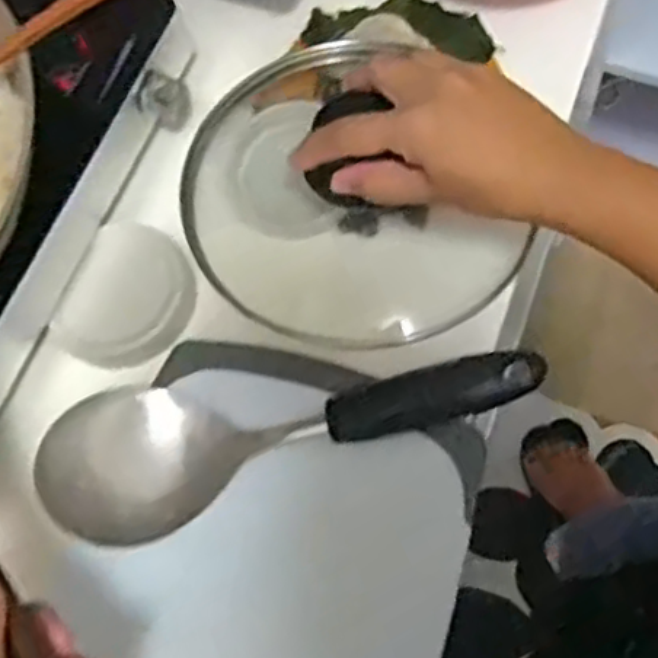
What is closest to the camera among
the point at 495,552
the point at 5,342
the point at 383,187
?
the point at 383,187

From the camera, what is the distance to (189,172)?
1.696 feet

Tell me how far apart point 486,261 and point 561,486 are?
0.809 metres

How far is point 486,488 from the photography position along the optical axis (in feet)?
4.282

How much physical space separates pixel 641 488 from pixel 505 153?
3.394 ft

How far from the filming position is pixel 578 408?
52.17 inches

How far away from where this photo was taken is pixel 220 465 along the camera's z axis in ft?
1.546

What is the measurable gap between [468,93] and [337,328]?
0.645 ft

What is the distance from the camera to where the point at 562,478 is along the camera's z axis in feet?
4.163

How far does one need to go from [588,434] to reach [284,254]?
0.903 meters

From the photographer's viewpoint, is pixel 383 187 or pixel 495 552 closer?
pixel 383 187

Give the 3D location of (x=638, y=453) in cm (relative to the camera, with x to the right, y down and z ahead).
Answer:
(46.3, 18.5, 130.3)

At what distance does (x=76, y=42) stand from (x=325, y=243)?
189 millimetres

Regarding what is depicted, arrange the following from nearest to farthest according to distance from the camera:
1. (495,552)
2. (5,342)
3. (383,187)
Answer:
(383,187)
(5,342)
(495,552)

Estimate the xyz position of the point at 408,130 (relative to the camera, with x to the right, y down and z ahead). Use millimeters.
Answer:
(38, -94, 405)

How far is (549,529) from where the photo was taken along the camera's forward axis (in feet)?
4.160

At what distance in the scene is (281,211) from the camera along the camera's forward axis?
54.3 centimetres

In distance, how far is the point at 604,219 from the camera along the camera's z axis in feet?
1.270

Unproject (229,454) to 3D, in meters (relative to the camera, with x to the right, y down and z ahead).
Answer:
(-0.049, 0.062, 0.476)

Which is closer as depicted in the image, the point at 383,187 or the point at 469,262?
the point at 383,187

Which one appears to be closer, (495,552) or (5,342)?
(5,342)

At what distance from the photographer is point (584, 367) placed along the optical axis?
51.83 inches

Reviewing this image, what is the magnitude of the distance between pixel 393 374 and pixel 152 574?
0.510ft
